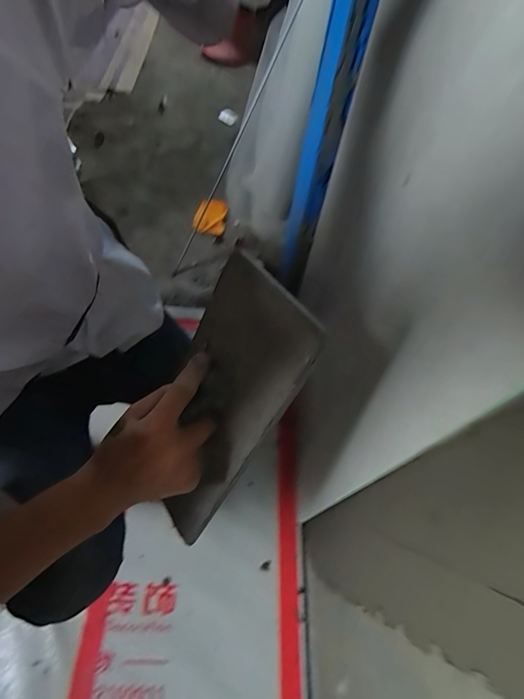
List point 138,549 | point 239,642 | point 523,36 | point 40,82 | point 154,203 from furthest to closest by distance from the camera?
point 154,203, point 138,549, point 239,642, point 523,36, point 40,82

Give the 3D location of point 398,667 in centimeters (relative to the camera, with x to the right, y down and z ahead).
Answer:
(14.0, 32.7, 38.2)

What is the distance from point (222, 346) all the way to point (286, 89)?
0.910m

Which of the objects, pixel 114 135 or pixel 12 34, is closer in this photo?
pixel 12 34

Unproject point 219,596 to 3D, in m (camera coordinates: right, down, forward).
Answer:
(-0.086, 0.503, 0.756)

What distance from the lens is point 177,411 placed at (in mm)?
347

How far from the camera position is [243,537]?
0.831 metres

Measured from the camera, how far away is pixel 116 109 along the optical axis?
5.399 feet

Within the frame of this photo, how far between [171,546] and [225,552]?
0.119m

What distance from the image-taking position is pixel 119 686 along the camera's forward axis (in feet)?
2.244

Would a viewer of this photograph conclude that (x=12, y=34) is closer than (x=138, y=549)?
Yes

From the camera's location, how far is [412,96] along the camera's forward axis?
45.3cm

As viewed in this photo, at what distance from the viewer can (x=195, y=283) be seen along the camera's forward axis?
1.208 metres

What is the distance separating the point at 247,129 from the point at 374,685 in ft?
4.419

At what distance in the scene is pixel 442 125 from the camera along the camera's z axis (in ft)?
1.498

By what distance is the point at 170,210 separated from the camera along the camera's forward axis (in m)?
1.424

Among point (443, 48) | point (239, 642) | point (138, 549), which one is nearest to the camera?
point (443, 48)

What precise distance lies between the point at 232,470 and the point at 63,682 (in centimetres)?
66.1

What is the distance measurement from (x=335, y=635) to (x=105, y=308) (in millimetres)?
623

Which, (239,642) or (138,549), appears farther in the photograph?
(138,549)

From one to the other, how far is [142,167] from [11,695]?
168.1 cm

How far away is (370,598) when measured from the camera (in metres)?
0.476

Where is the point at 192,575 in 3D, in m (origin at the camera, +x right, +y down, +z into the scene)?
(-0.146, 0.476, 0.780)
